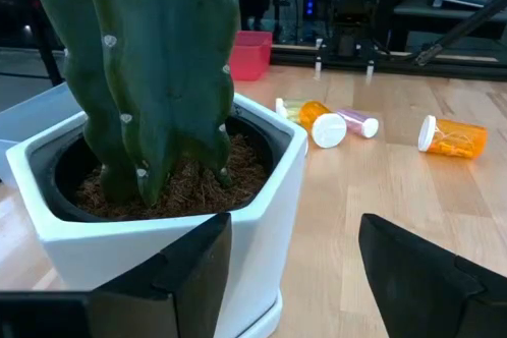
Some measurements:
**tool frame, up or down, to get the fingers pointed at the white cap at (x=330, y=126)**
Down

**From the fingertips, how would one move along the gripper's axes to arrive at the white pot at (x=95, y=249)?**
68 mm left; 6 mm down; 2 mm back

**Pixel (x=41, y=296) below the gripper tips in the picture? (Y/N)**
Y

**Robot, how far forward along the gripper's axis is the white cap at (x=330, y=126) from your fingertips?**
Approximately 325 mm

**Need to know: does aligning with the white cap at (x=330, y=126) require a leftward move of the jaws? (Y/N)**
N

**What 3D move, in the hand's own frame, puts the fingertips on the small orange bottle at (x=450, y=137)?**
218 mm right; 40 mm down; 304 mm forward

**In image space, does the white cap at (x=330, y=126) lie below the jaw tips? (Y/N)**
N

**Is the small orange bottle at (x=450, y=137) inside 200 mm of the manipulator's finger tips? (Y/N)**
N

